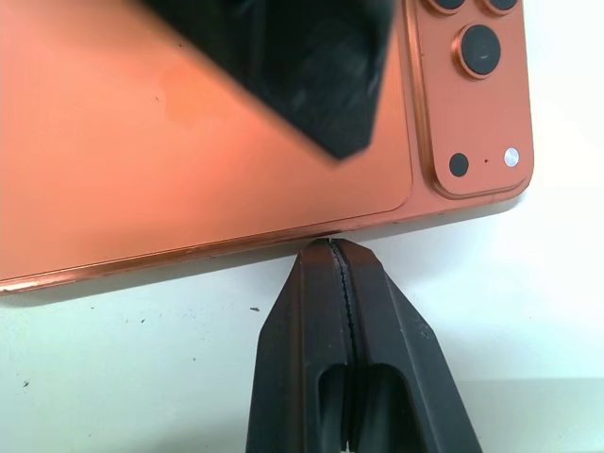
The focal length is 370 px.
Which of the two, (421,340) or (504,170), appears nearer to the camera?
(421,340)

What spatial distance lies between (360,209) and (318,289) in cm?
3.2

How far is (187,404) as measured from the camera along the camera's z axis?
3.54 inches

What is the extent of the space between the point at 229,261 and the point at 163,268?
0.016 m

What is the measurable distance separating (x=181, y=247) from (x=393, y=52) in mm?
75

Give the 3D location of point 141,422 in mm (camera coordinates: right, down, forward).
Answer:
(-37, 47, 87)

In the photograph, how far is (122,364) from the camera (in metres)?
0.089

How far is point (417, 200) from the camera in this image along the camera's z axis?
0.103 metres

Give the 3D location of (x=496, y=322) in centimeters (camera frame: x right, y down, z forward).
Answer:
(6.2, 3.0, 11.4)

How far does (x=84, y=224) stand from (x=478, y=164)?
0.336 feet

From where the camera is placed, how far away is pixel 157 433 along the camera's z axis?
0.286 feet

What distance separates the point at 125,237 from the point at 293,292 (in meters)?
0.039

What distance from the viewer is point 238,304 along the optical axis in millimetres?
97

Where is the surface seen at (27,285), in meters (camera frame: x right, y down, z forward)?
(-0.059, 0.013, 0.081)

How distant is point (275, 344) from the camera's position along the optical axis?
6.3cm

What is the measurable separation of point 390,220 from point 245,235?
39 millimetres

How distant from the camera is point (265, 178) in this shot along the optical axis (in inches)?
3.36

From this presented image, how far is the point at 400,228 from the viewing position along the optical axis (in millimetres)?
110

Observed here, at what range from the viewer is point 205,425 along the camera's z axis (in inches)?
3.53

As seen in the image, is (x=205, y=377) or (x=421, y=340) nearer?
(x=421, y=340)

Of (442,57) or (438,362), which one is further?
(442,57)
